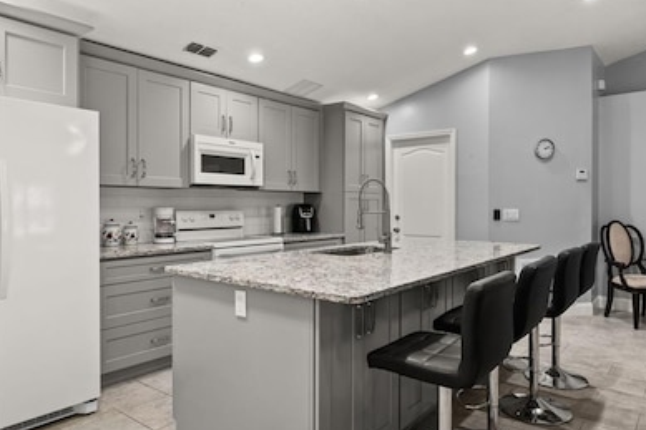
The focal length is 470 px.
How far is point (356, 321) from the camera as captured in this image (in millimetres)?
1977

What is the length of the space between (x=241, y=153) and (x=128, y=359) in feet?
6.76

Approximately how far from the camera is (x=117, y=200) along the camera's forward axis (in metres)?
3.93

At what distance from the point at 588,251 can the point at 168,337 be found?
300 cm

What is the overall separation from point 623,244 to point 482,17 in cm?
295

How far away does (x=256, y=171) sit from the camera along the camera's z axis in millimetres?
4642

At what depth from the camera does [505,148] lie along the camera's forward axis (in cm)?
532

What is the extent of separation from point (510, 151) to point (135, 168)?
3.93m

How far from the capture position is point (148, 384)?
3294mm

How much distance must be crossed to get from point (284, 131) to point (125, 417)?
3228mm

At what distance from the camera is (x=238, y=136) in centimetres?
464

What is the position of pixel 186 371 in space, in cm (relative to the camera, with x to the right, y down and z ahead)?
(-66, 76, 232)

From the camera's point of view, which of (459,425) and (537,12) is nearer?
(459,425)

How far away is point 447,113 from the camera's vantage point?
5737 millimetres

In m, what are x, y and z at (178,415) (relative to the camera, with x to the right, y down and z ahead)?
(-0.72, 1.01, 2.38)

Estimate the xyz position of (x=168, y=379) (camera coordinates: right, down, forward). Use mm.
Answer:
(-1094, 1171, 3377)

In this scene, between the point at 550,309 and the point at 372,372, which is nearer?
the point at 372,372

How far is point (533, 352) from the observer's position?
265 centimetres

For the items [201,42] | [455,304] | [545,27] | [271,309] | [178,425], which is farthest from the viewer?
[545,27]

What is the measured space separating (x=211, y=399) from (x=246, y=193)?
3039 millimetres

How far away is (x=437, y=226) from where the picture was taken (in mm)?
5897

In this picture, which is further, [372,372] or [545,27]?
[545,27]

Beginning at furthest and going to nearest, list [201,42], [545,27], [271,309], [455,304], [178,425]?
1. [545,27]
2. [201,42]
3. [455,304]
4. [178,425]
5. [271,309]
